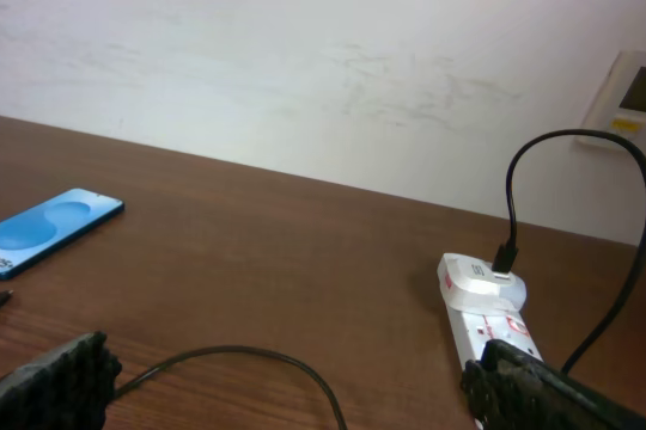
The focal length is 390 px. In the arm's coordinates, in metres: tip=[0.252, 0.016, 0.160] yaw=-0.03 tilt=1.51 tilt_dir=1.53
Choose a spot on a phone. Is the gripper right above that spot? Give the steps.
Phone: at (1, 251)
Spot straight below the gripper: below the image
Offset right in the image ≈ -0.249 m
Offset up in the image ≈ 0.224 m
Image right, in the arm's axes = (cos(yaw), sin(yaw)) = (cos(-0.03), sin(-0.03)) = (1.000, -0.030)
Image up, in the arm's axes = (-sin(yaw), cos(yaw)) = (0.030, 1.000)
Move = offset right × image right + offset up × image up = -0.249 × (1.000, -0.030) + 0.224 × (0.030, 1.000) = (-0.242, 0.231) m
New position = tip + move = (0.252, 0.016) + (-0.242, 0.231) = (0.010, 0.247) m
Distance to move = √((-0.242)² + 0.231²) = 0.335 m
Lined up (within 0.02 m)? 0.335 ≥ 0.02, so no
